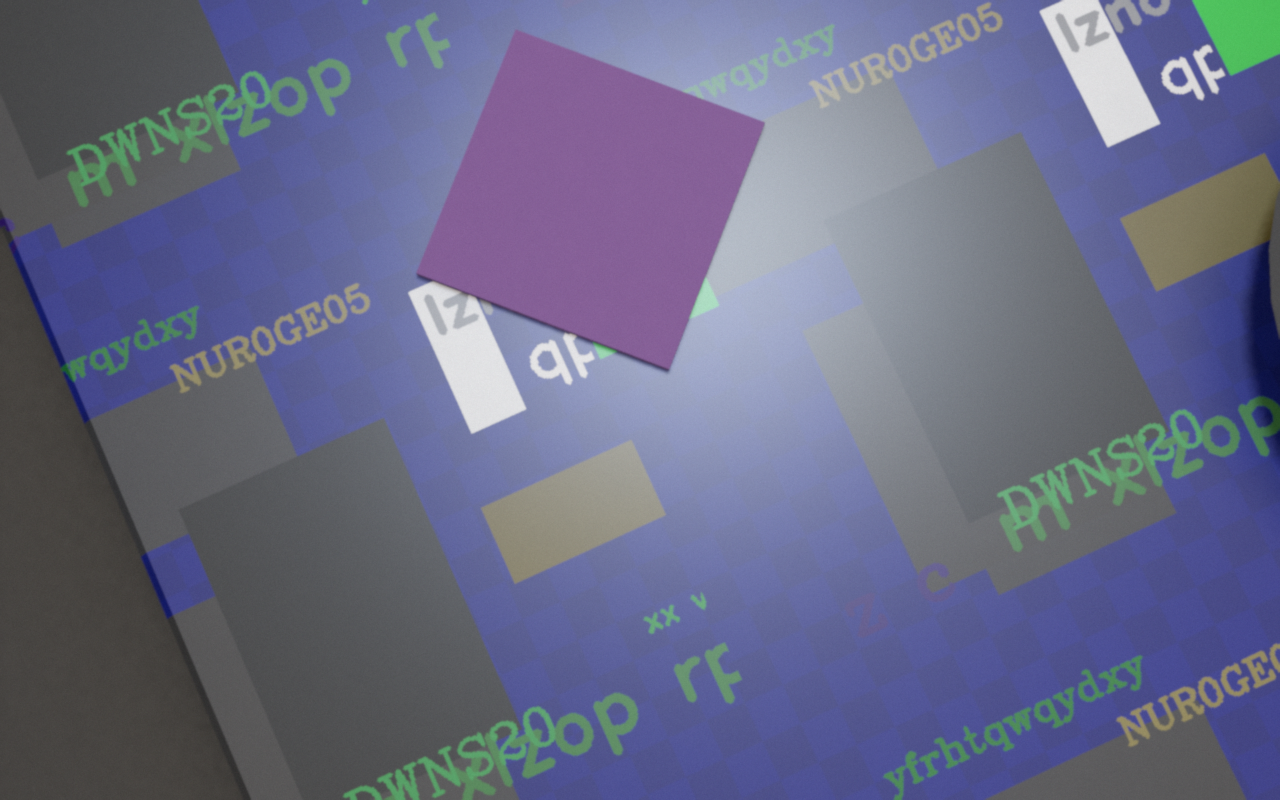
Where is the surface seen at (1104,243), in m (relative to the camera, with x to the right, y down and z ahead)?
(0.111, -0.037, 0.535)

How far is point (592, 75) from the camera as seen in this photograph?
0.538 metres

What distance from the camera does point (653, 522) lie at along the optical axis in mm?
525

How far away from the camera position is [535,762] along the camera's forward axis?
1.694 feet

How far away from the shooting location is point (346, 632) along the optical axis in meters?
0.521

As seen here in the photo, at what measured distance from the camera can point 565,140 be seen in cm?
53.6

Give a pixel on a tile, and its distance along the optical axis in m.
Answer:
(591, 199), 0.534 m

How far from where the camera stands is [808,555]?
0.524m

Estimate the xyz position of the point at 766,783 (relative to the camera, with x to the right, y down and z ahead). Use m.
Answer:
(0.029, 0.089, 0.516)

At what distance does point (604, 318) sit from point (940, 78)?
101 mm

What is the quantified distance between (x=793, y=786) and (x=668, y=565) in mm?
59

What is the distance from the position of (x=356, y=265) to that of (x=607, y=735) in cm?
12.6

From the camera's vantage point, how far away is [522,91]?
1.763 ft

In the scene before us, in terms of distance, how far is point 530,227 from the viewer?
53.3cm

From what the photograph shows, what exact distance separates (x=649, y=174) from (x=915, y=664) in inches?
5.19
